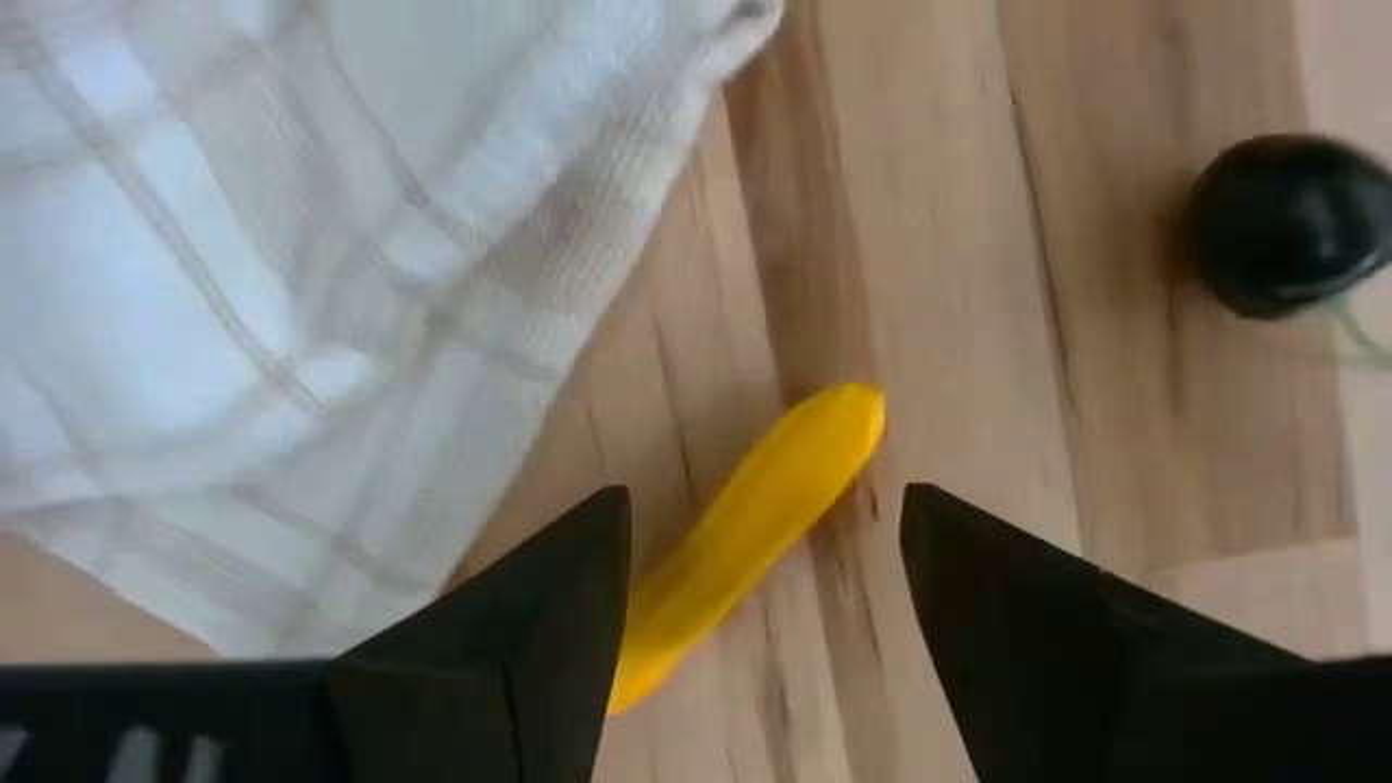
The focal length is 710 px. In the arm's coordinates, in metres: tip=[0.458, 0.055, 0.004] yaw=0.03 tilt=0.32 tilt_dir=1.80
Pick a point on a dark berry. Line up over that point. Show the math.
Dark berry: at (1284, 218)
Where the gripper would land: (778, 512)
Offset right in the picture ≈ 0.066 m
Offset up in the picture ≈ 0.043 m
Picture right, in the arm's axes = (cos(yaw), sin(yaw)) = (cos(0.03), sin(0.03)) = (1.000, 0.030)
Picture up, in the arm's axes = (-sin(yaw), cos(yaw)) = (-0.030, 1.000)
Move = offset right × picture right + offset up × picture up = 0.066 × (1.000, 0.030) + 0.043 × (-0.030, 1.000) = (0.065, 0.045) m
Goal = tip + move = (0.458, 0.055) + (0.065, 0.045) = (0.523, 0.100) m
Distance to move = √(0.065² + 0.045²) = 0.079 m
Lined up already (within 0.02 m)? 0.079 ≥ 0.02, so no
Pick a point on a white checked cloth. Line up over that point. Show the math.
White checked cloth: at (286, 262)
Where the gripper would land: (778, 512)
Offset right in the picture ≈ -0.064 m
Offset up in the picture ≈ 0.036 m
Picture right, in the arm's axes = (cos(yaw), sin(yaw)) = (cos(0.03), sin(0.03)) = (1.000, 0.030)
Picture up, in the arm's axes = (-sin(yaw), cos(yaw)) = (-0.030, 1.000)
Move = offset right × picture right + offset up × picture up = -0.064 × (1.000, 0.030) + 0.036 × (-0.030, 1.000) = (-0.065, 0.034) m
Goal = tip + move = (0.458, 0.055) + (-0.065, 0.034) = (0.393, 0.089) m
Distance to move = √((-0.065)² + 0.034²) = 0.073 m
Lined up already (within 0.02 m)? 0.073 ≥ 0.02, so no
